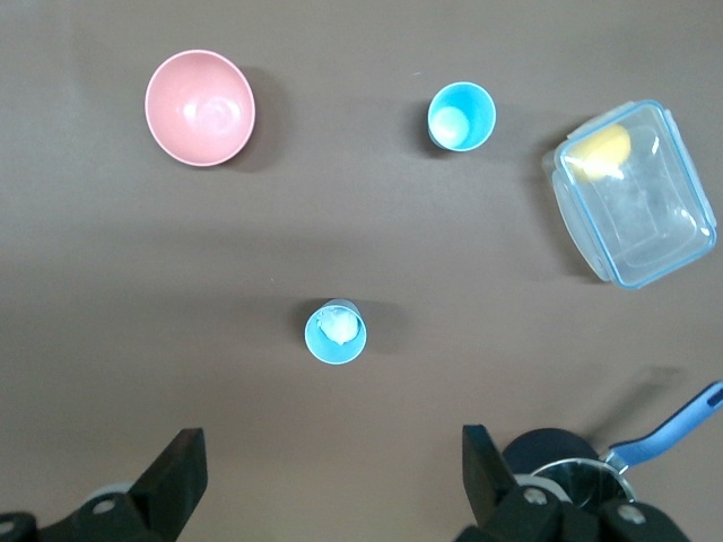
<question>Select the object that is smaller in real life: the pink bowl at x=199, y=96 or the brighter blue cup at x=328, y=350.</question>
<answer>The brighter blue cup</answer>
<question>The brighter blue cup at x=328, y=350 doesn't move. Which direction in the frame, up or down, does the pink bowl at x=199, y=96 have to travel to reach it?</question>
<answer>Down</answer>
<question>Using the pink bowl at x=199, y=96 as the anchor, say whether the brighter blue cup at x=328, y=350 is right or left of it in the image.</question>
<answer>Right</answer>
